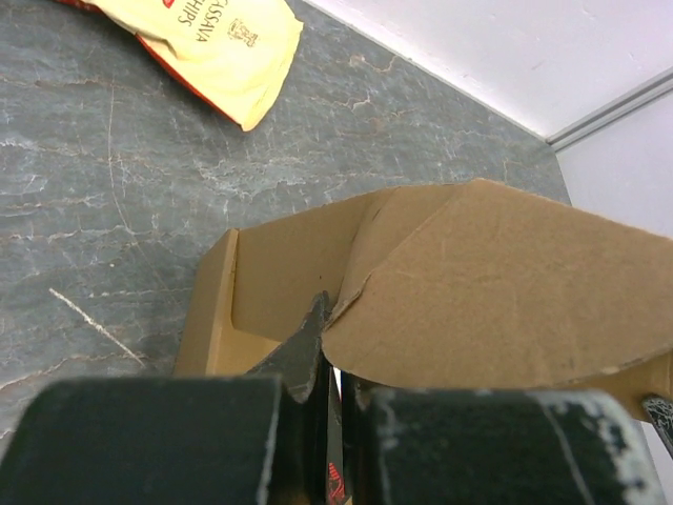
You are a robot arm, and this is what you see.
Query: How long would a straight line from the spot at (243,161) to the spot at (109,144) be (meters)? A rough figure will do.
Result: About 0.10 meters
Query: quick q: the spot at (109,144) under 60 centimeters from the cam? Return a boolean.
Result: True
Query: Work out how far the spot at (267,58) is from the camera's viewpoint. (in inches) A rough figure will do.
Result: About 14 inches
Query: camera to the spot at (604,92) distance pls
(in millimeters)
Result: About 715 millimeters
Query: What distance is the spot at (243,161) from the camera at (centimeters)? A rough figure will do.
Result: About 35 centimeters
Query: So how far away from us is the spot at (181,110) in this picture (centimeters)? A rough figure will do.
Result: About 33 centimeters
